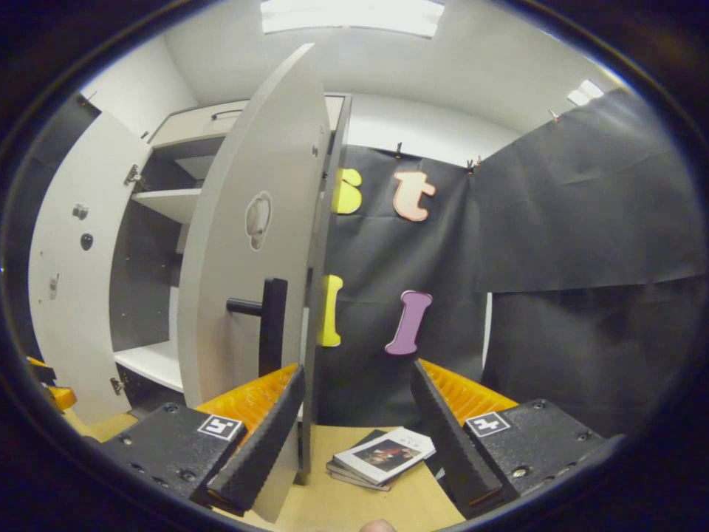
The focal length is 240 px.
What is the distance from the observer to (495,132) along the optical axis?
4.573 ft

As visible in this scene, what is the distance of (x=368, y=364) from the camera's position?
936 millimetres

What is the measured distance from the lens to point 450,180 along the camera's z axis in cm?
107.8

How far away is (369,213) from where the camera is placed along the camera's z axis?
99.1 centimetres

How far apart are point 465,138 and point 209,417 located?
1.839 metres

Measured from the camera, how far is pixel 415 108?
131.4 cm

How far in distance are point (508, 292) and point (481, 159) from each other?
839 millimetres

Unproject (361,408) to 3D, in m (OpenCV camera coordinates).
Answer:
(0.035, 0.764, 0.923)

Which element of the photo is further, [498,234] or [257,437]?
[498,234]

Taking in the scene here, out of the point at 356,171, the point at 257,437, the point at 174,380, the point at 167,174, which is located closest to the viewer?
the point at 257,437

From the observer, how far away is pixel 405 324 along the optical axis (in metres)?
0.961

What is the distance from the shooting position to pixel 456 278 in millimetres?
1003

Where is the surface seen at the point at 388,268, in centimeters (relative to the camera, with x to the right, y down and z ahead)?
(14.5, 1.2, 98.2)

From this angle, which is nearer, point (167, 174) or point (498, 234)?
point (167, 174)

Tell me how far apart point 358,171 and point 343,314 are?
0.720m

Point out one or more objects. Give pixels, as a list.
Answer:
- books [384, 457]
- dark handle [269, 318]

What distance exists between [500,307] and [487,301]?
0.180 meters

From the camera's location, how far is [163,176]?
0.449 m
